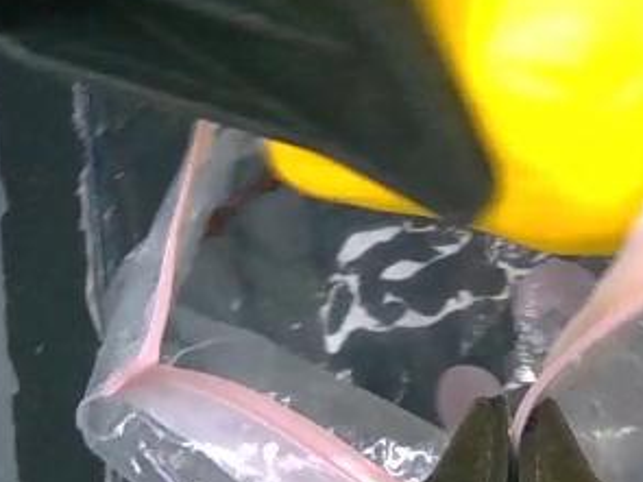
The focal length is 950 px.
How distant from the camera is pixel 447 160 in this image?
0.14m

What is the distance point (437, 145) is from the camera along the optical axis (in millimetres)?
142

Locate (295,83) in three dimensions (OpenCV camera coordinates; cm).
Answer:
(-0.3, -2.4, 14.9)

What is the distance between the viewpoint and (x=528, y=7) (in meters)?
0.14

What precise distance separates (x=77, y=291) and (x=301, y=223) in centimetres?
11.1

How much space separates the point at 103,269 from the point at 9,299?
0.176 feet

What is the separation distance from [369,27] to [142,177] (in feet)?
0.96

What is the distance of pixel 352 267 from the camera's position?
1.116 feet

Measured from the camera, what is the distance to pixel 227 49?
15.1 cm

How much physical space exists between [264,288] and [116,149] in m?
0.10

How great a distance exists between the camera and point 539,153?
0.465 feet

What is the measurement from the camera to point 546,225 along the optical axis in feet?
0.50

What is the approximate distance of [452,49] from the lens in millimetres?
141

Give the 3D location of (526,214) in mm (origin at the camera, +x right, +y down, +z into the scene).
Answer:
(33, -4, 150)

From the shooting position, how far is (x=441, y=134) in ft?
0.46

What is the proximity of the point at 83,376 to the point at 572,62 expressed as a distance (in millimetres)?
308

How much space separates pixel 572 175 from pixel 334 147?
3.8 centimetres

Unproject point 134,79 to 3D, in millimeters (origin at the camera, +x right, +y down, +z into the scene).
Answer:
(-27, -24, 154)
